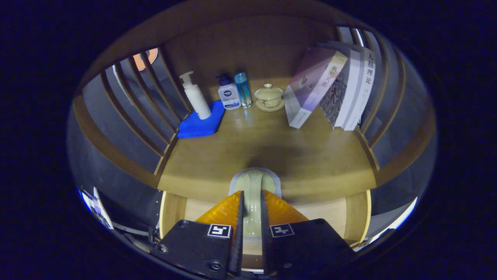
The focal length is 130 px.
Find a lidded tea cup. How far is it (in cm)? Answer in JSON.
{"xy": [268, 97], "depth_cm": 30.3}
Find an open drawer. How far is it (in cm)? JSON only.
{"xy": [324, 214], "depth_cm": 22.6}
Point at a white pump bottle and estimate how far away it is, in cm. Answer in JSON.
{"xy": [195, 97], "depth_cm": 30.8}
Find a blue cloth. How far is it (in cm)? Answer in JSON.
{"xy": [202, 122], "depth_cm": 34.5}
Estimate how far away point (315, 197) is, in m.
0.18
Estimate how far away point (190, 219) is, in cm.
27.6
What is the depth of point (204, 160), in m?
0.27
